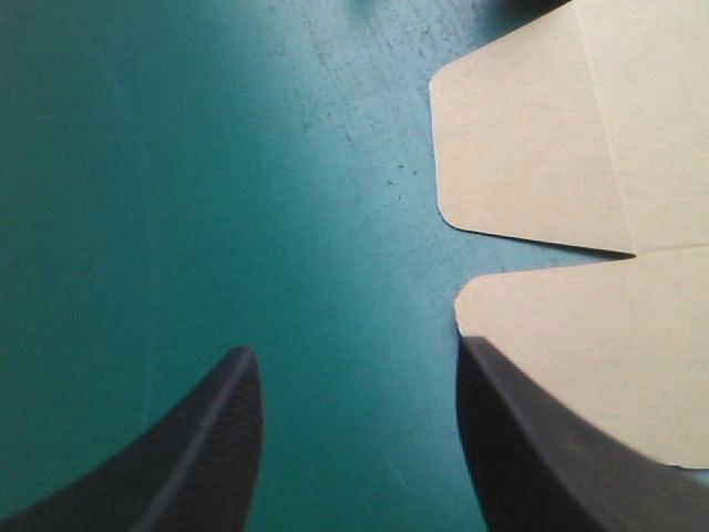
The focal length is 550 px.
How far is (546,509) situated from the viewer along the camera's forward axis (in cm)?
7.0

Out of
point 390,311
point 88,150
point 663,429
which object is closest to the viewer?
point 663,429

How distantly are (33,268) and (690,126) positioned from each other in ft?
1.403

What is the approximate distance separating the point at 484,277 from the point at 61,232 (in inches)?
11.64

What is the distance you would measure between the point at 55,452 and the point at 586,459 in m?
0.330

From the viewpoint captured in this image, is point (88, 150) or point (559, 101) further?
point (88, 150)

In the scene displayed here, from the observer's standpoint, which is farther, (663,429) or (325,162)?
(325,162)

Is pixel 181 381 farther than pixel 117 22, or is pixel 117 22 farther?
pixel 117 22

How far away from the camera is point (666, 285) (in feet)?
0.915

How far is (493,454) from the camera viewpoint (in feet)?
0.310

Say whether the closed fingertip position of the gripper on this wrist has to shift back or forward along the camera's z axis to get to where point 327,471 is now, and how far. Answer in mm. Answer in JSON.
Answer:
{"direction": "forward", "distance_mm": 157}

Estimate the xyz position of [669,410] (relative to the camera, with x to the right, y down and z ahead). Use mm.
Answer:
(147, 79, 254)

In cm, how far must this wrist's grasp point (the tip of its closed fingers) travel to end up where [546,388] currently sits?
18.3

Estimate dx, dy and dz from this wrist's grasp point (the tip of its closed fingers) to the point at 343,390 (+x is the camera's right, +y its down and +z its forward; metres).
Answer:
(-0.005, 0.050, 0.173)

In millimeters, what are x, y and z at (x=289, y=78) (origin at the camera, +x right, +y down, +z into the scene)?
(-45, -120, 410)

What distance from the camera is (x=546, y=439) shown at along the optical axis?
7.7 cm

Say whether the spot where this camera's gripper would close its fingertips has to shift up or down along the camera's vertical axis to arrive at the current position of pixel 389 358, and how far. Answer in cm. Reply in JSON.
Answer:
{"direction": "down", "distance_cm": 3.3}

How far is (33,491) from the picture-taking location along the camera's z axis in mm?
310

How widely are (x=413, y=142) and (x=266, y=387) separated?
178mm

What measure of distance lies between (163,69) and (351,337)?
286 millimetres

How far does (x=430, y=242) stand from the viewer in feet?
1.054

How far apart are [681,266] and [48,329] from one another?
374 millimetres

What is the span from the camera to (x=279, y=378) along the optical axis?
30.5 centimetres

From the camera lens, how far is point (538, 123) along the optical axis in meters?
0.340

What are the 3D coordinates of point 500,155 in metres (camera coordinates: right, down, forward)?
(0.092, -0.051, 0.336)

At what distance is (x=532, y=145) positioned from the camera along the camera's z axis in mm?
334

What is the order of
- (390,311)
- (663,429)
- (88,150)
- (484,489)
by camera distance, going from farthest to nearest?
(88,150)
(390,311)
(663,429)
(484,489)
